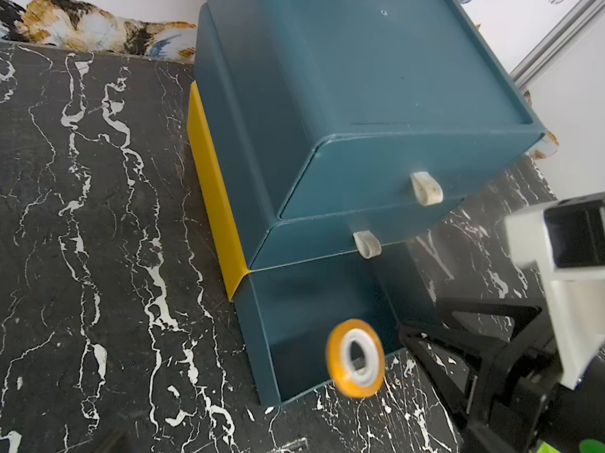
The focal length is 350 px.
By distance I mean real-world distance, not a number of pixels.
* **the spot at pixel (112, 33) / the spot at pixel (314, 199) distance:** 39 cm
* **which farther the spot at pixel (183, 291) vs the spot at pixel (314, 199):** the spot at pixel (183, 291)
* **sensor-to-spot at pixel (223, 444) distance:** 28 cm
* **range to the spot at pixel (112, 33):** 44 cm
